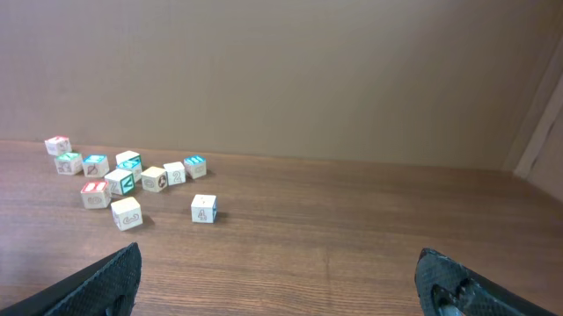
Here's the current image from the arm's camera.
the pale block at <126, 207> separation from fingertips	356 mm
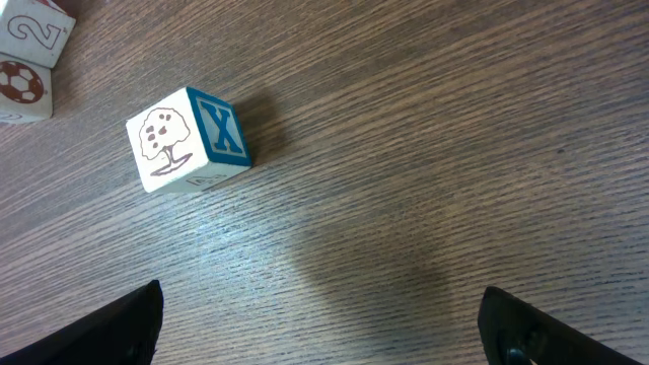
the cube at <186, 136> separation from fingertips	73 mm
